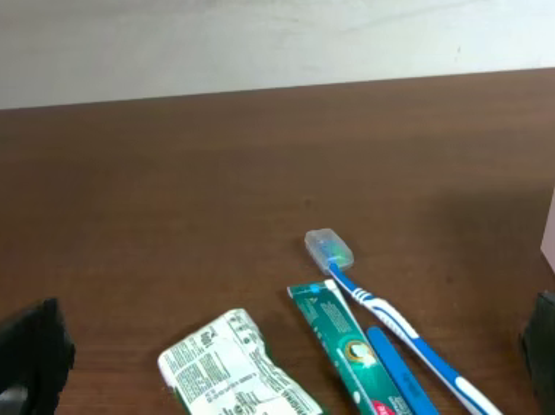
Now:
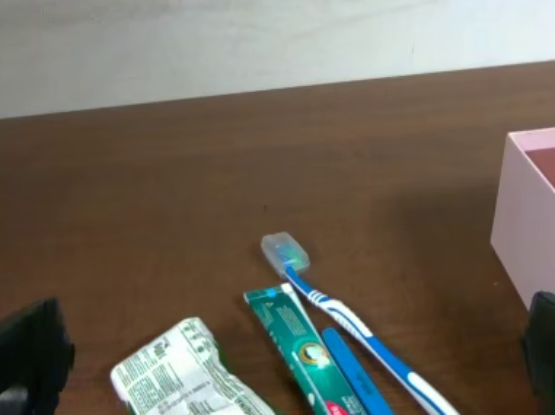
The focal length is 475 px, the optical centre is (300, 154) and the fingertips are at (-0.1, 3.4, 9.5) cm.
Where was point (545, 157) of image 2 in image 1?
out of view
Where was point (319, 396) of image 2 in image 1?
[365, 394]
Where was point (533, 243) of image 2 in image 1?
out of view
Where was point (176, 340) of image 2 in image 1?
[223, 330]
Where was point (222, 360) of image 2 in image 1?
[267, 353]
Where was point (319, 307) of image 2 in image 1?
[364, 306]
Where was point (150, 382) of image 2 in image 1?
[198, 370]
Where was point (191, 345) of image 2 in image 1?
[237, 336]
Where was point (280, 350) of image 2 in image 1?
[324, 346]
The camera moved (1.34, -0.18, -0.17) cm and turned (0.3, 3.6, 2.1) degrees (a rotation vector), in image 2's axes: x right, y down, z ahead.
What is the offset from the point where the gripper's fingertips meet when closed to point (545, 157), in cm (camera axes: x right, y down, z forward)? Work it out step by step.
Same point in image 1: out of view, so can't triangulate
Depth by eye ≈ 30.5 cm
Right of the camera ≈ 15.9 cm
Down from the camera ≈ 0.2 cm
Offset = (right, down, depth) − fingertips = (15.9, 0.2, 30.5) − (-0.1, 3.4, 9.5) = (16.0, -3.2, 21.0) cm
Between the fingers? no
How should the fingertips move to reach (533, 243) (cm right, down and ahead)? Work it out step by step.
Same point in image 1: out of view, so can't triangulate
Depth by eye ≈ 27.9 cm
Right of the camera = (x − centre x) × depth ÷ focal length = (533 − 300) × 27.9 ÷ 475 = 13.7 cm
Down from the camera = (y − centre y) × depth ÷ focal length = (243 − 154) × 27.9 ÷ 475 = 5.2 cm
Offset = (right, down, depth) − fingertips = (13.7, 5.2, 27.9) − (-0.1, 3.4, 9.5) = (13.8, 1.8, 18.4) cm
Between the fingers? no
